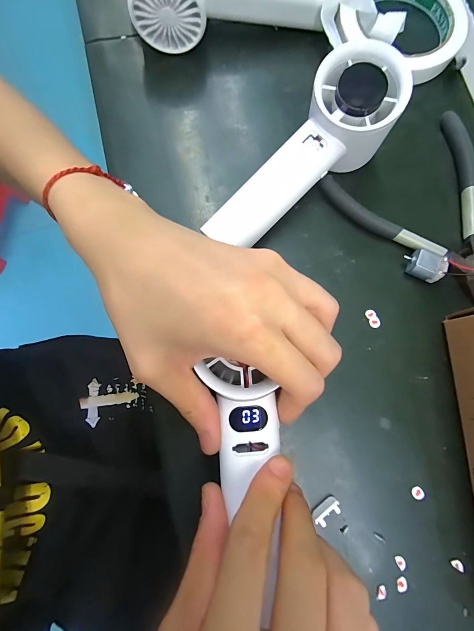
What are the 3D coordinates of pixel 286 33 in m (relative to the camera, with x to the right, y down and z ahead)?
(0.042, -0.239, 0.255)

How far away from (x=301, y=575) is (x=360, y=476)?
0.342 feet

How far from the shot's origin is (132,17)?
0.221 m

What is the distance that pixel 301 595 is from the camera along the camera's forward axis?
0.113 meters

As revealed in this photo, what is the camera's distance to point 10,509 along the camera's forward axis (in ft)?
0.956

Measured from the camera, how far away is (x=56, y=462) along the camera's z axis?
1.016 ft

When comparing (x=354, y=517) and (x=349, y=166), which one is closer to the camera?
(x=354, y=517)

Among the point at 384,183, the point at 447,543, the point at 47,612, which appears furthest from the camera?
the point at 47,612

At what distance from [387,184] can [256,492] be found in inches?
9.35

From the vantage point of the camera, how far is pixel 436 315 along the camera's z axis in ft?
0.728

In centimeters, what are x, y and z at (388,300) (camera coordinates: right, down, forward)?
(11.2, -1.1, 22.3)

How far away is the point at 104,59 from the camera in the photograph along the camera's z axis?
246 mm

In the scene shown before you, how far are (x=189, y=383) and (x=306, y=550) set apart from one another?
0.086 m

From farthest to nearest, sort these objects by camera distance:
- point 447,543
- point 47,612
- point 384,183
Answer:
point 47,612 > point 384,183 > point 447,543

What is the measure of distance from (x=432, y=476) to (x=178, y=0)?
1.214 feet

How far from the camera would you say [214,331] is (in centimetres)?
13.4

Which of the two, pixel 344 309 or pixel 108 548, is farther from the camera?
pixel 108 548

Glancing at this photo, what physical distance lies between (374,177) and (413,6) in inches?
6.85

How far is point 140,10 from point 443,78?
24.8 cm

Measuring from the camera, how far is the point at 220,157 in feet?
0.784

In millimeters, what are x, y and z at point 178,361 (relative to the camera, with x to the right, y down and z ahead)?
(-28, 22, 150)

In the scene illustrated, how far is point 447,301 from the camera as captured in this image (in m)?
0.224

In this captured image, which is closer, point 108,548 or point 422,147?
point 422,147
